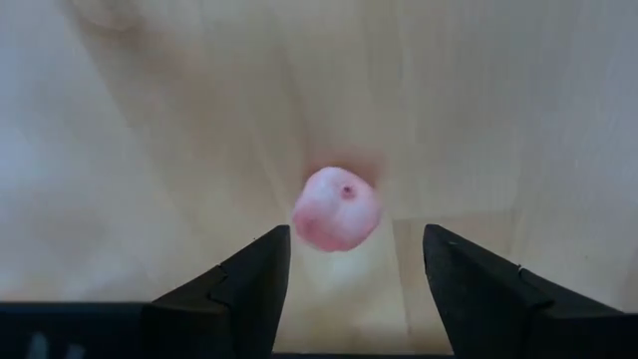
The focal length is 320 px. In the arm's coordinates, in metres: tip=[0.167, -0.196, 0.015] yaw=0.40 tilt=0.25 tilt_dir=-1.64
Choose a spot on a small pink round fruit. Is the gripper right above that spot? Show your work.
Small pink round fruit: pixel (338, 208)
Spot straight below the gripper: (354, 190)
Offset right in the image: about -0.006 m
Offset up in the image: about -0.006 m
Image right, in the arm's axes = (cos(yaw), sin(yaw)) = (cos(0.40), sin(0.40)) = (0.921, 0.389)
Image up, in the arm's axes = (-sin(yaw), cos(yaw)) = (-0.389, 0.921)
Move = offset right * image right + offset up * image up = -0.006 * (0.921, 0.389) + (-0.006) * (-0.389, 0.921) = (-0.003, -0.008) m
New position = tip + move = (0.167, -0.196) + (-0.003, -0.008) = (0.164, -0.204) m
Length of the move = sqrt((-0.003)^2 + (-0.008)^2) = 0.009 m
Lined up (within 0.02 m)? 0.009 < 0.02, so yes
